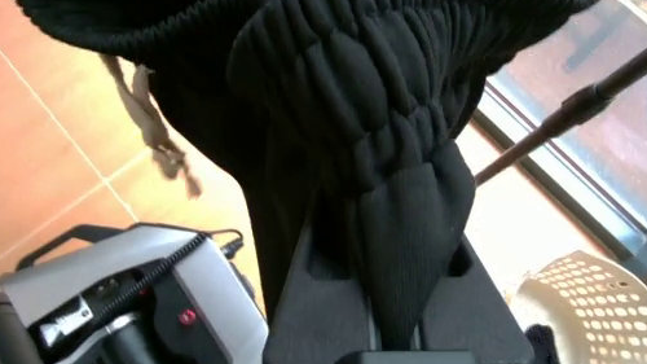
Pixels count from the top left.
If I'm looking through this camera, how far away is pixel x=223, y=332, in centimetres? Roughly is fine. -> Roughly 89 cm.
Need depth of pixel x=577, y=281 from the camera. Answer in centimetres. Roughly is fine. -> Somewhere near 106 cm.
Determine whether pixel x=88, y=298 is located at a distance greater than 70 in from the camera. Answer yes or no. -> no
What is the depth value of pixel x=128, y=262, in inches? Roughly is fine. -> I'd say 36 in.
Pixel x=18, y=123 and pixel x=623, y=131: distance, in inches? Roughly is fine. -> That's roughly 68 in.
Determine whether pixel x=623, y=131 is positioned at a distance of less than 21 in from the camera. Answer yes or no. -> no
